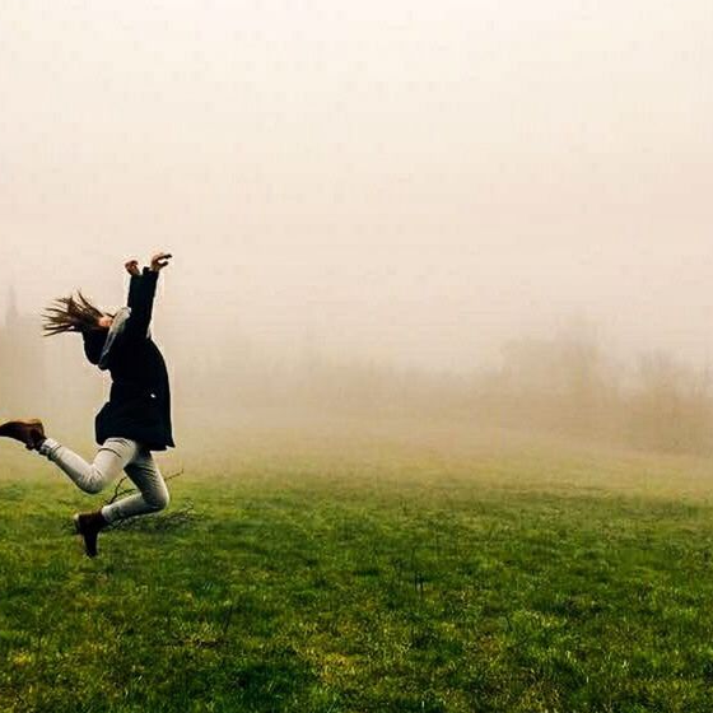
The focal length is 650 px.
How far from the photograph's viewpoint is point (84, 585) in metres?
11.0

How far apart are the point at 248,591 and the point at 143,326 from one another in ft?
16.8

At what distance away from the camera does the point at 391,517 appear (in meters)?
21.9

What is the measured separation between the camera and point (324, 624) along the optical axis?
9.49m

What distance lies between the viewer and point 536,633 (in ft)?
29.7

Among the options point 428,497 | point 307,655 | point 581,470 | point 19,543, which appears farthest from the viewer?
point 581,470

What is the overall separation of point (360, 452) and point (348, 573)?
6004cm

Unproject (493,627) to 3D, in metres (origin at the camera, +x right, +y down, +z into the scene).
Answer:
(2.05, 4.06, 9.38)

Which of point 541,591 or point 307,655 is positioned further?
point 541,591

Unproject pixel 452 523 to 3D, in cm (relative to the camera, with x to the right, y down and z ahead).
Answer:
(315, 552, 2076)

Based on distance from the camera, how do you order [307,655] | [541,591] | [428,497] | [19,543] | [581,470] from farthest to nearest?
[581,470] > [428,497] > [19,543] > [541,591] > [307,655]

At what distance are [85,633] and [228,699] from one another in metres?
2.93

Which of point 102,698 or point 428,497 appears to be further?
point 428,497

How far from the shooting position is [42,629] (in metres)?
8.60

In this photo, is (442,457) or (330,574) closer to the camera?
(330,574)

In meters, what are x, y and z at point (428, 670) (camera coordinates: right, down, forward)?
(0.88, 3.85, 7.66)

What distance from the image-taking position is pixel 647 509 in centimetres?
2898

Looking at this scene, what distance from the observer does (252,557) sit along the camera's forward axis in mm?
14343

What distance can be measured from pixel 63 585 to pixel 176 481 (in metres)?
26.1

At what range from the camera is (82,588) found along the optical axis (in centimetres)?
1076

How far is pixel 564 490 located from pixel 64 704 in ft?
118

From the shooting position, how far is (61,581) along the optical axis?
11.1 metres

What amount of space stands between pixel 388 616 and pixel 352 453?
199 feet
